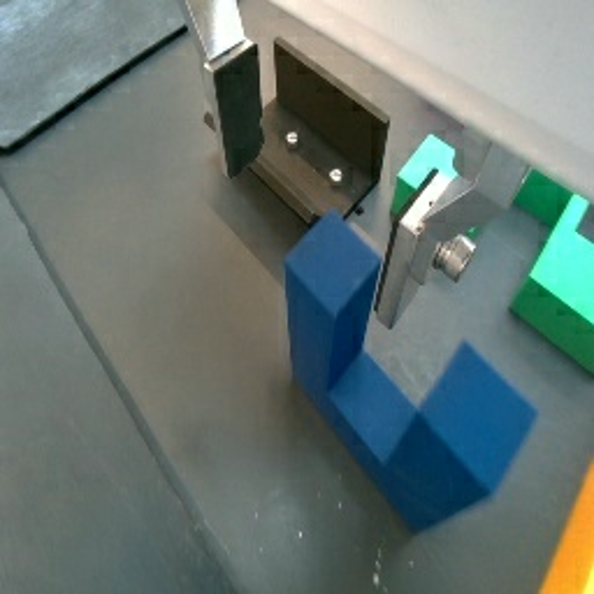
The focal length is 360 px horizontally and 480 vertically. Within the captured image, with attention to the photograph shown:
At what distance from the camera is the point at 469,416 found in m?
0.12

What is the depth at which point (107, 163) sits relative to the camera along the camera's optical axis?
328 millimetres

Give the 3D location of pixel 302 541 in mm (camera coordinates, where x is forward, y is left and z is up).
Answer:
(202, -7, -103)

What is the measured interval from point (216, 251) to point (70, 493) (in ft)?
0.51

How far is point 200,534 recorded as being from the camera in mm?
205

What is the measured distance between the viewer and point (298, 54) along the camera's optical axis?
0.30 m

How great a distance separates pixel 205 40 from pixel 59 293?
20.8 centimetres

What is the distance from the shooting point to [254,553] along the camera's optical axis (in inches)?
7.90

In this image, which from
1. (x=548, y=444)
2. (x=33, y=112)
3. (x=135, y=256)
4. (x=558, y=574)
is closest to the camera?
(x=558, y=574)

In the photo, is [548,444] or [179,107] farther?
[179,107]

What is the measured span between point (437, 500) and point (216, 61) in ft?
0.51

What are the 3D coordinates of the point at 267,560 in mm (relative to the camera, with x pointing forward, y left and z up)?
(199, 12, -109)

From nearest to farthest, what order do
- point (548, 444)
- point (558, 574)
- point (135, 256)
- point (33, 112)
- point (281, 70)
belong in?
point (558, 574) < point (548, 444) < point (135, 256) < point (281, 70) < point (33, 112)

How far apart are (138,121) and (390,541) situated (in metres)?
0.34

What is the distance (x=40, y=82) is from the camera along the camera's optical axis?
0.34 m

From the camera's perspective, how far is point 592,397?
22.5cm

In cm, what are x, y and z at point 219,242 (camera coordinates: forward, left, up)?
(28.7, 5.6, 3.2)

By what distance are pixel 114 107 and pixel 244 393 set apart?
10.58 inches

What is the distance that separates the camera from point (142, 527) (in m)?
0.18

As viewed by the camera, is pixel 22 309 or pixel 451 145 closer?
pixel 22 309

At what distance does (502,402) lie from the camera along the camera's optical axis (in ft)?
0.41

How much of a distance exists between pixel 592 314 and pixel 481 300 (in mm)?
61

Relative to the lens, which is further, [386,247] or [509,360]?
[386,247]
